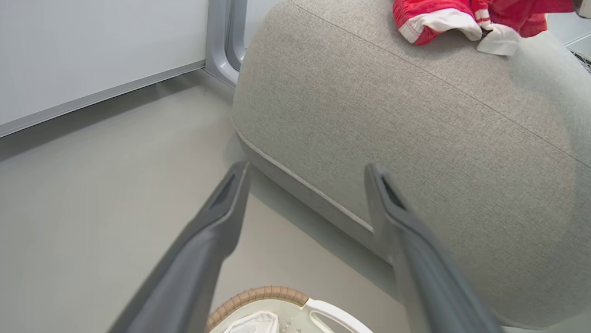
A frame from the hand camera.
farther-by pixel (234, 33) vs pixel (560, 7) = 36cm
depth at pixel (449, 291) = 6cm
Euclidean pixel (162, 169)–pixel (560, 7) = 59cm
